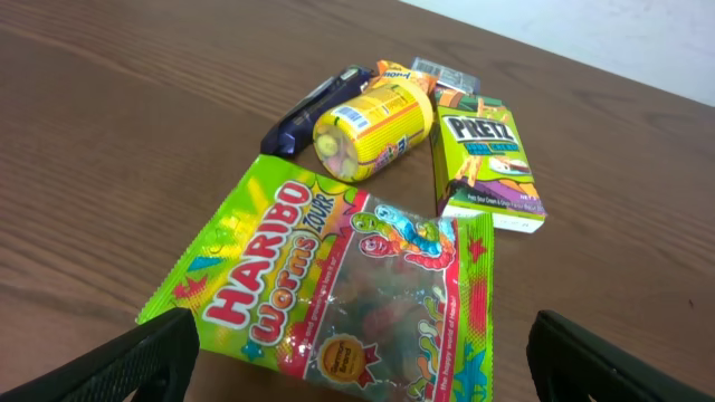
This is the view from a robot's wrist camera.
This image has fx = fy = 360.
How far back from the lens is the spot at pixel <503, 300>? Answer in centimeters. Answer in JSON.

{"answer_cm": 24.9}

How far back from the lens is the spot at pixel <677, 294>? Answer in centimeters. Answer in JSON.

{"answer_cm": 28.4}

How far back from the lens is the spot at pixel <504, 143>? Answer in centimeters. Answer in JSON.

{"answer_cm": 31.1}

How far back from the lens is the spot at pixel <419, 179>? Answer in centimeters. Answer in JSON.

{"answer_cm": 30.7}

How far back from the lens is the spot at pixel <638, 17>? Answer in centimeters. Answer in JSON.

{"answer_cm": 49.4}

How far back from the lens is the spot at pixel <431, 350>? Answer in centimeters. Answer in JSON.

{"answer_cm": 19.6}

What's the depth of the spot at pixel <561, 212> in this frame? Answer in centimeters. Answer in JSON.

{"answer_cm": 31.7}

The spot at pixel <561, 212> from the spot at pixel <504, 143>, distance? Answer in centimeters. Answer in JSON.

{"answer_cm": 8.0}

